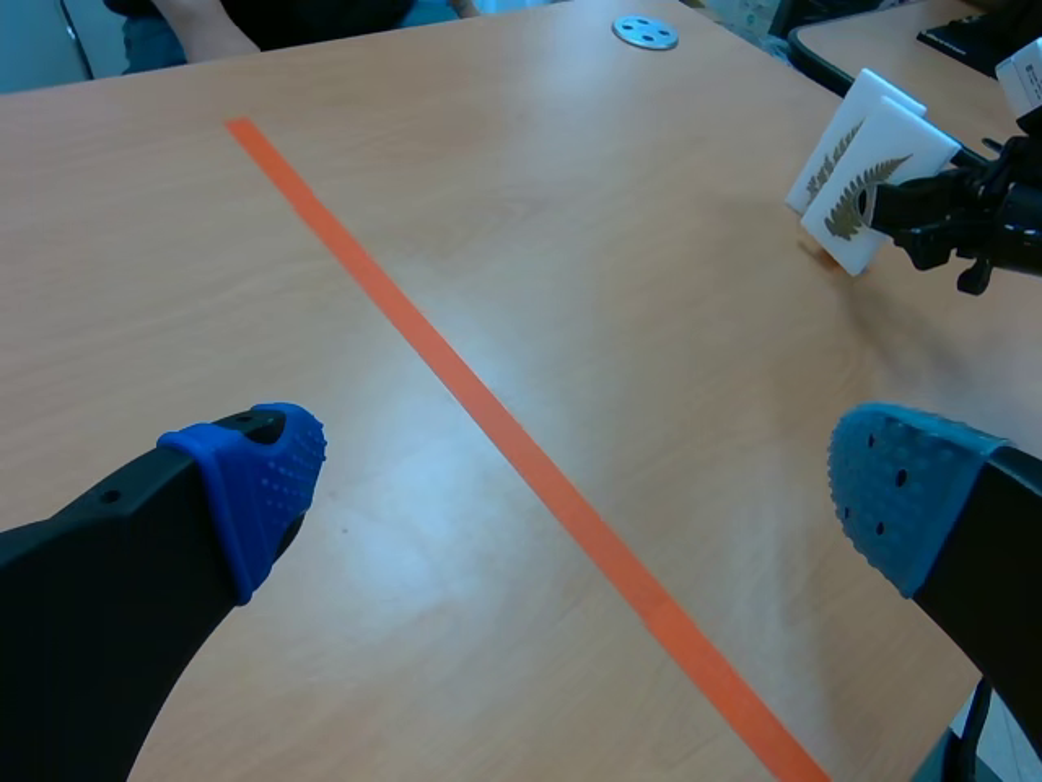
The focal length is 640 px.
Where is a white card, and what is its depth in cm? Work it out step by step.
Pixel: (899, 147)
Opposite edges: (824, 246), (923, 120)
Span in pixels = sqrt((923 - 824)**2 + (246 - 120)**2) = 160 px
Real span ~ 10.3 cm
Depth = focal length * real span / span in pixels = 640 * 10.3 / 160 = 41.2 cm
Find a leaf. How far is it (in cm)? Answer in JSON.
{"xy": [844, 220], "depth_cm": 45.9}
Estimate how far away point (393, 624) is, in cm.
28.3
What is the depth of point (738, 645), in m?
0.301
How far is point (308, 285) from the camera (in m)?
0.390
